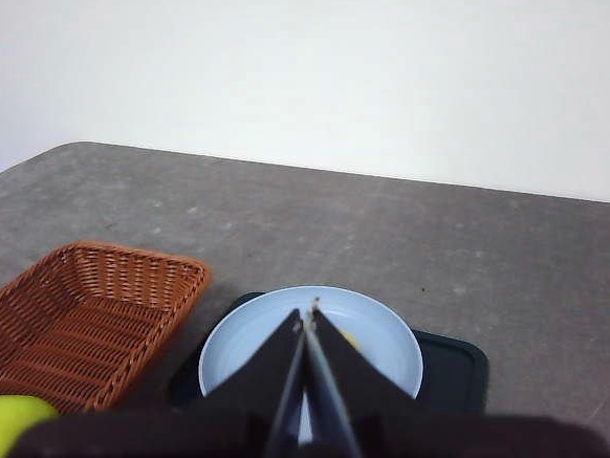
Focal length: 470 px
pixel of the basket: (78, 320)
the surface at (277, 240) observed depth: 25.4 inches
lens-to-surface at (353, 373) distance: 3.6 inches
